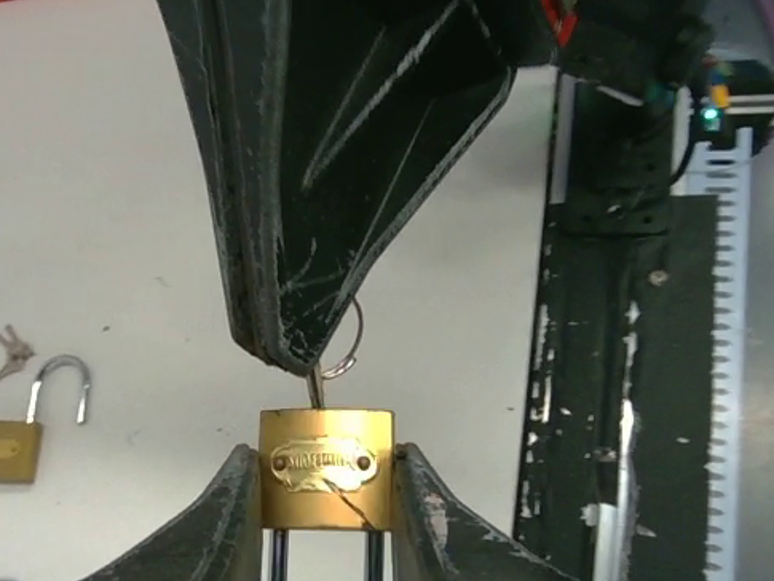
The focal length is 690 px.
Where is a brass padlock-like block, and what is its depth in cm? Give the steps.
Location: (326, 447)
Endpoints: (327, 411), (327, 529)
Span in pixels = 529 - 411 = 118 px
Real span ≈ 2.4 cm
Depth = focal length * real span / span in pixels = 690 * 2.4 / 118 = 14.0 cm
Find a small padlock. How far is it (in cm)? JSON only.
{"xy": [7, 439], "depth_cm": 58.6}
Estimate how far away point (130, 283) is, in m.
0.601
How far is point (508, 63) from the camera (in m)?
0.145
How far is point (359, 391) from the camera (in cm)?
51.4
